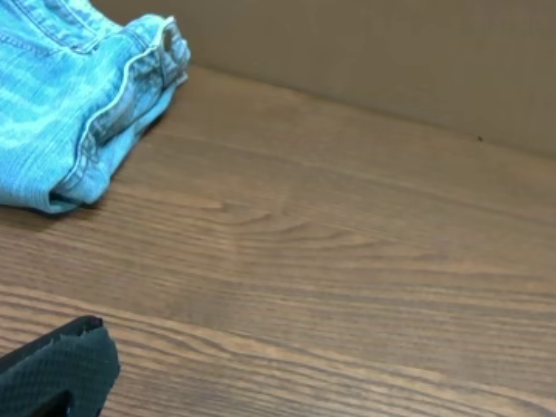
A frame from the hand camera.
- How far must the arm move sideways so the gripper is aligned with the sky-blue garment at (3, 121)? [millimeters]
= 257 to the left
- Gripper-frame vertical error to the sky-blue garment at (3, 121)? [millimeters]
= 60 down
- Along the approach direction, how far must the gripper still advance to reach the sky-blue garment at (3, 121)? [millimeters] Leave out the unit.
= 273
